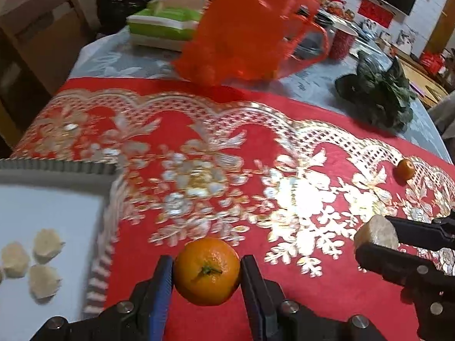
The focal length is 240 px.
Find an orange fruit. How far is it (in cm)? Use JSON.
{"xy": [205, 273], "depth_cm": 10.3}
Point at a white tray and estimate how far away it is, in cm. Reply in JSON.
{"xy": [10, 199], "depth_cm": 21.9}
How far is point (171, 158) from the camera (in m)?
0.258
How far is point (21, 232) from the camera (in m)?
0.202
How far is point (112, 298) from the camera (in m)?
0.184
